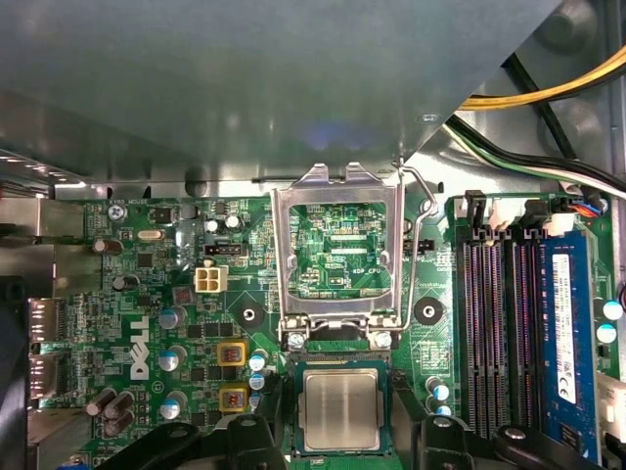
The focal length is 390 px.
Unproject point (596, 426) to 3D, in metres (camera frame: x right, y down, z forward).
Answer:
(0.095, 0.062, 0.128)

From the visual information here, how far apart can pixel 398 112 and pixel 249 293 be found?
10.0 cm

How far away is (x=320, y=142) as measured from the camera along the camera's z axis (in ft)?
0.385

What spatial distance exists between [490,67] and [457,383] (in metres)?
0.132

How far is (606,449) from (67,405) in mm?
214

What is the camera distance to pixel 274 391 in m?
0.141

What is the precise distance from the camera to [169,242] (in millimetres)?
164

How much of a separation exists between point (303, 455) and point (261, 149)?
123 mm

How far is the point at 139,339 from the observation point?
6.38 inches

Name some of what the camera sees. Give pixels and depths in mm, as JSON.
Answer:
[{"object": "cpu", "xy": [339, 409], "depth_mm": 154}, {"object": "green motherboard", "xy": [148, 295], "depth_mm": 163}]

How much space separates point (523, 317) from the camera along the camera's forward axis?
15.7 cm

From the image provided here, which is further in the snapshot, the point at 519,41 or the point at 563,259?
the point at 563,259

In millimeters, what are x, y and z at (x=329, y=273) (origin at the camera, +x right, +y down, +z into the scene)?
(7, 14, 164)

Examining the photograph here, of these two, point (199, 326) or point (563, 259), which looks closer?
point (563, 259)

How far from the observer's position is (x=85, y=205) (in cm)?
16.5

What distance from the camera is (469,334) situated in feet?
0.517

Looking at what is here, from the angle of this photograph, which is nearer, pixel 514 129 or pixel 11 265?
pixel 11 265

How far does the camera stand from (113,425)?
0.490ft
